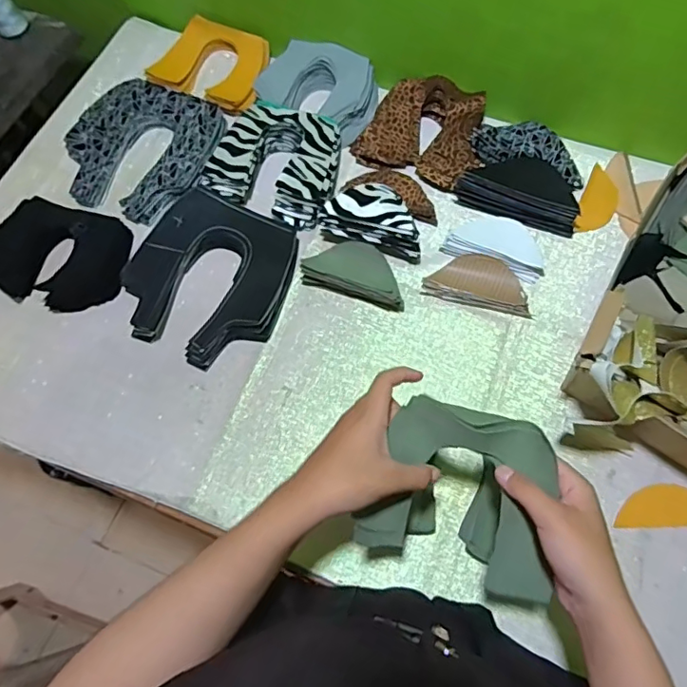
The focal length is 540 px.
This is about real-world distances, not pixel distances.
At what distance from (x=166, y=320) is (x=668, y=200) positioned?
600mm

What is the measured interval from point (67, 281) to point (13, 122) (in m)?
0.339

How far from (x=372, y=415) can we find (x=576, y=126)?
0.483 m

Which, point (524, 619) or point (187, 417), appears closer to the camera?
point (524, 619)

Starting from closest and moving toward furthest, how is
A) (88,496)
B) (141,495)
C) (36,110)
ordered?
(141,495) → (36,110) → (88,496)

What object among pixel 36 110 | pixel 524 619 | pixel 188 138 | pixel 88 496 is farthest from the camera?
pixel 88 496

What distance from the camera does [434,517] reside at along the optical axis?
540 mm

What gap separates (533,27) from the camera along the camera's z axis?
56.2 centimetres

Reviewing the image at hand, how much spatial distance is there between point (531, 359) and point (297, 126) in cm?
40.3

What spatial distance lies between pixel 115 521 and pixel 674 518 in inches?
46.62

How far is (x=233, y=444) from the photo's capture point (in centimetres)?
59.8

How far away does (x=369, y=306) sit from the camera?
627mm

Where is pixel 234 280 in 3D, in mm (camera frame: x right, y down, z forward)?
(-124, -75, 637)

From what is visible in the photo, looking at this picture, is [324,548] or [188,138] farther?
[188,138]

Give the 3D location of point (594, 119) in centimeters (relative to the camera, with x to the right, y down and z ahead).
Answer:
(31.4, -28.0, 62.3)

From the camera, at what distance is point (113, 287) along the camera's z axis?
674 mm

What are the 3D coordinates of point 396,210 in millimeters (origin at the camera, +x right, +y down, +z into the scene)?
(62, -151, 592)

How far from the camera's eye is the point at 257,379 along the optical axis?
2.027 feet

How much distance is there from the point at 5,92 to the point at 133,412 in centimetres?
54.7

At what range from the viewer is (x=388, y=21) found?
63.9cm

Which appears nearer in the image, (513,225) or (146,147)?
(513,225)

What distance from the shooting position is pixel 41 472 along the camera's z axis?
4.418 feet

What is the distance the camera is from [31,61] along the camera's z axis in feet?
2.644
